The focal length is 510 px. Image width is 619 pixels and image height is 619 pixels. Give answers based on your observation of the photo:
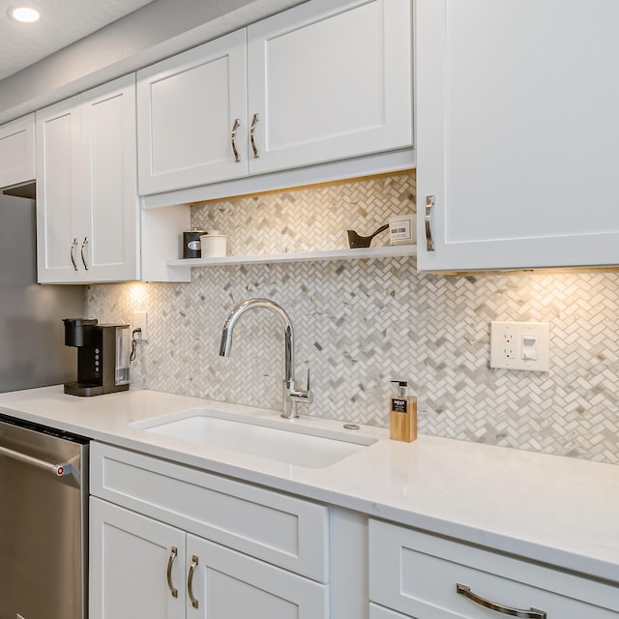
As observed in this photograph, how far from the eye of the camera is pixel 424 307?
1.58 meters

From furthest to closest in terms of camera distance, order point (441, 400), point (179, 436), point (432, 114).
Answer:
point (179, 436) → point (441, 400) → point (432, 114)

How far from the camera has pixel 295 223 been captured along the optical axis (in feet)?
6.20

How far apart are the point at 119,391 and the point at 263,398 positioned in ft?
2.55

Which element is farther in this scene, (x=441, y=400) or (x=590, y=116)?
(x=441, y=400)

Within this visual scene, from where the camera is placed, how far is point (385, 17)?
1344mm

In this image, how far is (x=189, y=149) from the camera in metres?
1.81

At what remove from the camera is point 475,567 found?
92 centimetres

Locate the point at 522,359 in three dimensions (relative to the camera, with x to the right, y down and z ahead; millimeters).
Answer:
(592, 138, 1401)

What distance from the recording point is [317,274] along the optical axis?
1.82 meters

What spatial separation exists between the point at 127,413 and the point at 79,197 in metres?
1.00

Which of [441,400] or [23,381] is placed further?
[23,381]

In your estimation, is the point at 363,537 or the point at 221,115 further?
the point at 221,115

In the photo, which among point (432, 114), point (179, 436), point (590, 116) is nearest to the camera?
point (590, 116)

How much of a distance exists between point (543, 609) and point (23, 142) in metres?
2.74

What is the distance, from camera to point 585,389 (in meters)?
1.32

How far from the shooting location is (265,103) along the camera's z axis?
159 cm

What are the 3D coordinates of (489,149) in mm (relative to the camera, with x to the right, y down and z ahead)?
(417, -370, 1167)

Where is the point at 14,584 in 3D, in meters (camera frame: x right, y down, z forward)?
(-1.12, 1.04, 1.92)

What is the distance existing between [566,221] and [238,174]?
1014mm

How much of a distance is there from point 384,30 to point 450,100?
1.00 feet

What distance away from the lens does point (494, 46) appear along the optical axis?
1155 mm

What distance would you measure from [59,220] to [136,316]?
1.84 ft
